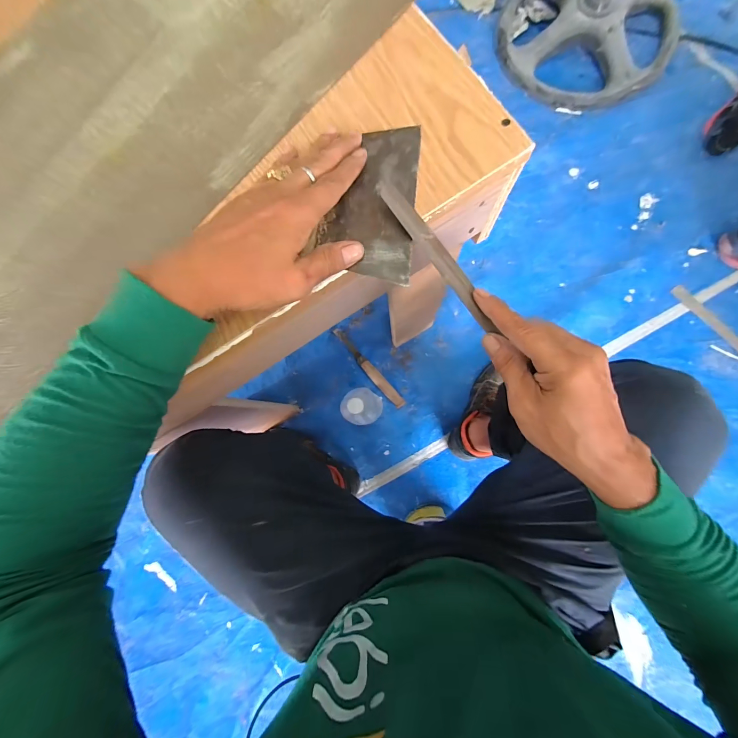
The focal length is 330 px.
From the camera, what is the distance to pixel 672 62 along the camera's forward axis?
932 mm

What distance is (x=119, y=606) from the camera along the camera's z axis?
93.1 centimetres

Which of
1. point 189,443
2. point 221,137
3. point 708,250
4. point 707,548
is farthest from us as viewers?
point 708,250

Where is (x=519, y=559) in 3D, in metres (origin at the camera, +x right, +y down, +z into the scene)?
(0.206, 0.261, 0.452)

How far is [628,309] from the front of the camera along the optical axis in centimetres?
86.7

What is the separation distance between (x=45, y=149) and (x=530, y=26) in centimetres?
130.0

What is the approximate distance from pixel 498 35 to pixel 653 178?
2.009 ft

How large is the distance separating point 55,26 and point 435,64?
0.422 m

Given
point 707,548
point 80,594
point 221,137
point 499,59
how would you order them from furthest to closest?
point 499,59
point 221,137
point 707,548
point 80,594

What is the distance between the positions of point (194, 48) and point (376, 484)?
844 mm

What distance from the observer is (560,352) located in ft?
0.831

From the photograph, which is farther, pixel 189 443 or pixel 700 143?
pixel 700 143

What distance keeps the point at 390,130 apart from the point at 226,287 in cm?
21.6

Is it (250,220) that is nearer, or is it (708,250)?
(250,220)

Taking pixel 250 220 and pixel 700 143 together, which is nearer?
pixel 250 220

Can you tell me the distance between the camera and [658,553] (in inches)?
10.56

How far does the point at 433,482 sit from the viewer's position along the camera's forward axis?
85.1cm

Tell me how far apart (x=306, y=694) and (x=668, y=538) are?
0.298 metres

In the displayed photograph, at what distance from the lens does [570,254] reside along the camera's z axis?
0.907 meters

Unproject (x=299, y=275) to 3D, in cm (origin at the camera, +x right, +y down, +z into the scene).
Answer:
(-5.2, -7.0, 24.7)

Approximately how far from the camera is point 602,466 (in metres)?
0.260

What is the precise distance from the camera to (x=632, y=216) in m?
0.903

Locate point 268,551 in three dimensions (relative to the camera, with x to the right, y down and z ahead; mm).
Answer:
(-130, 235, 425)
